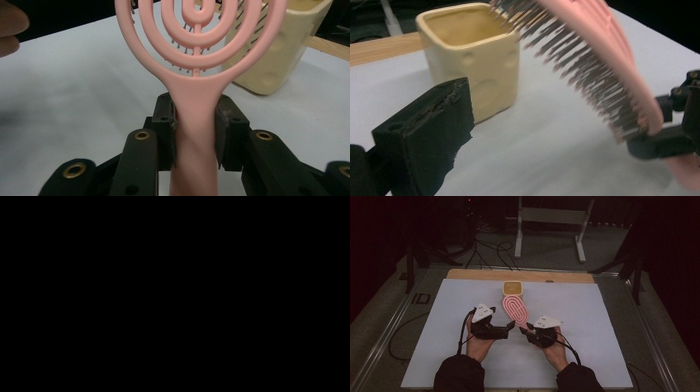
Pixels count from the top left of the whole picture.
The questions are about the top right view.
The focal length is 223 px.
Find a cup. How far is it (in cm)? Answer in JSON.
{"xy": [469, 54], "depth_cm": 19.5}
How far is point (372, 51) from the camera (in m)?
0.364
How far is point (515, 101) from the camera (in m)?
0.300
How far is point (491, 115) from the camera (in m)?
0.276
